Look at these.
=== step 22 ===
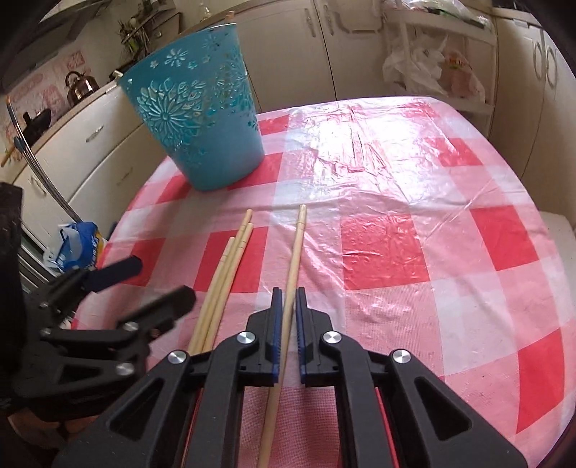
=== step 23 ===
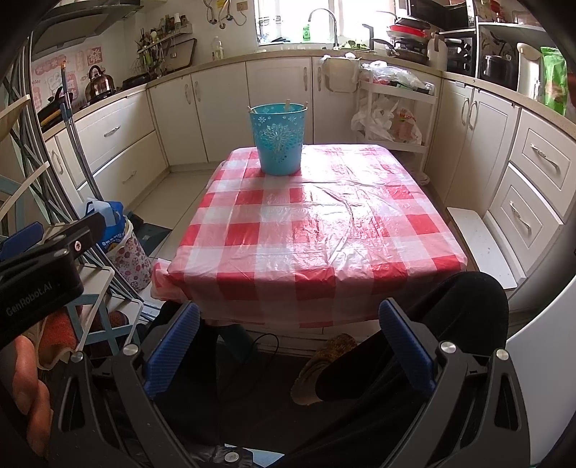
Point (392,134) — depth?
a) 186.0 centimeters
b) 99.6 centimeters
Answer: b
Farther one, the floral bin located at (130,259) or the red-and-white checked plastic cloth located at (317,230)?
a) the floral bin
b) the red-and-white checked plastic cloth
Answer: a
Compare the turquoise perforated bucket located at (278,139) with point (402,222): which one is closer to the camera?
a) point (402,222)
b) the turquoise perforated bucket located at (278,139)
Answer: a
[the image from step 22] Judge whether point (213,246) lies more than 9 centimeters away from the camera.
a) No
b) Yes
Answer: b
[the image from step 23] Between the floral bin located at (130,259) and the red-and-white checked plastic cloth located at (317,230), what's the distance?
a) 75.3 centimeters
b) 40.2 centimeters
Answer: a
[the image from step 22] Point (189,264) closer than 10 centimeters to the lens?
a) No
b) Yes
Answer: a
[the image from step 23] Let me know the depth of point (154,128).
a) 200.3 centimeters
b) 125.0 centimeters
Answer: b
